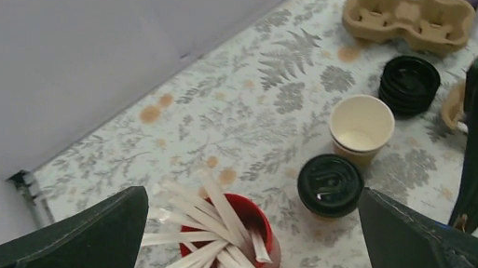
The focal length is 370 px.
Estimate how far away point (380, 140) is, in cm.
49.4
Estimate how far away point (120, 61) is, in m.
0.64
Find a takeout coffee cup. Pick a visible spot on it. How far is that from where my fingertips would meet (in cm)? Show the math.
Where the fingertips would meet: pixel (252, 197), depth: about 14.9 cm
Takeout coffee cup: pixel (361, 121), depth: about 50.8 cm
Forward = object depth - fingertip depth = 50.8 - 14.9 = 35.9 cm
Right of the fingertips: about 14.8 cm
Down from the fingertips: about -6.2 cm
Straight-line distance = sqrt(forward^2 + right^2 + down^2) = sqrt(35.9^2 + 14.8^2 + (-6.2)^2) = 39.3 cm
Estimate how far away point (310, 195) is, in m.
0.47
